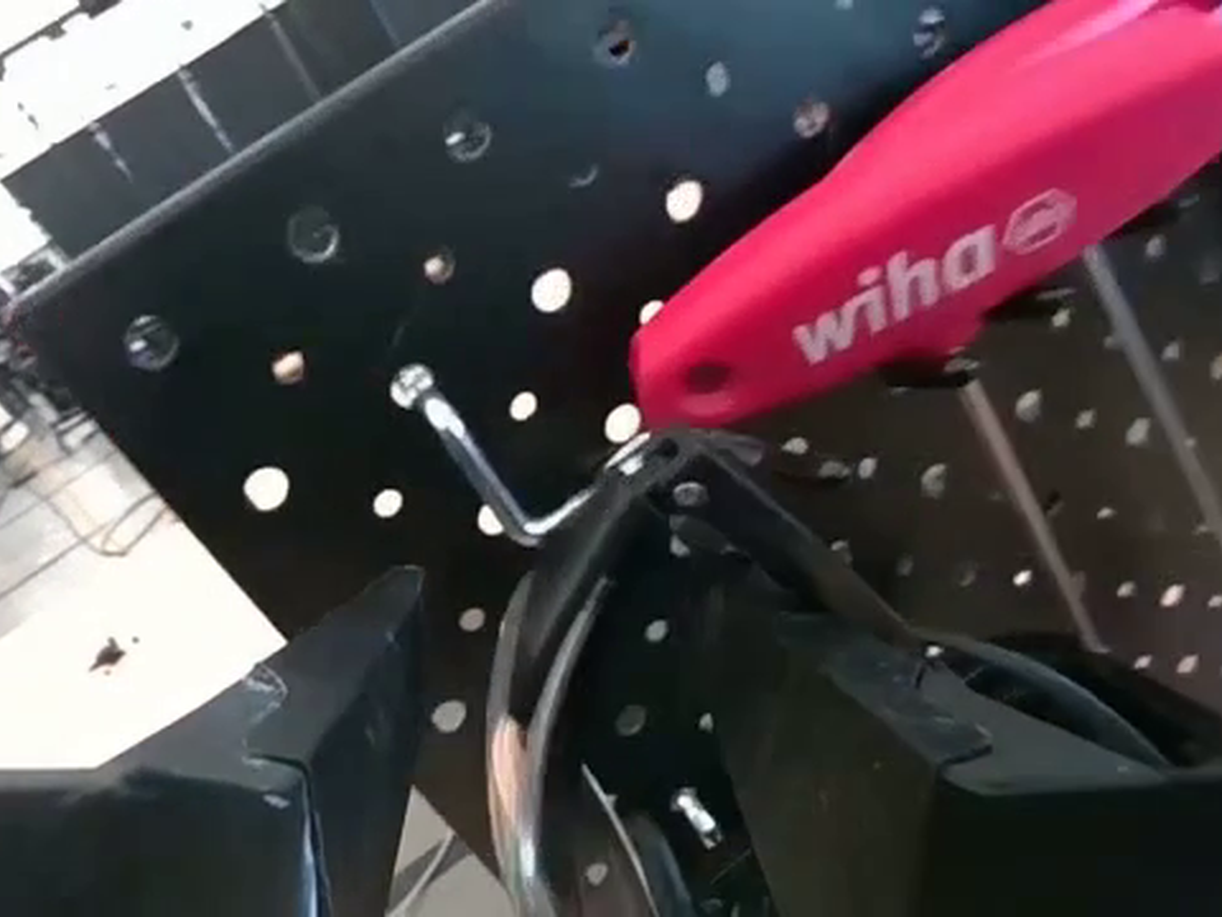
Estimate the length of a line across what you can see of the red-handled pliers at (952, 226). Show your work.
Physical span ≈ 2.8 cm
Edge pixels: (878, 126), (1005, 298)
Apparent span = √((1005 - 878)² + (298 - 126)²) = 214 px
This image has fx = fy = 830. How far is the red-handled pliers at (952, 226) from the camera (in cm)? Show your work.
Depth = focal length · physical span / apparent span = 830 · 2.8 / 214 = 10.9 cm
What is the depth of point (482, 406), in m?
0.125
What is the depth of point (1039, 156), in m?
0.097
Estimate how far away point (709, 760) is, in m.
0.139
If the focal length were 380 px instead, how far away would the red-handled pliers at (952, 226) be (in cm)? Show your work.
Depth = focal length · physical span / apparent span = 380 · 2.8 / 214 = 5.0 cm
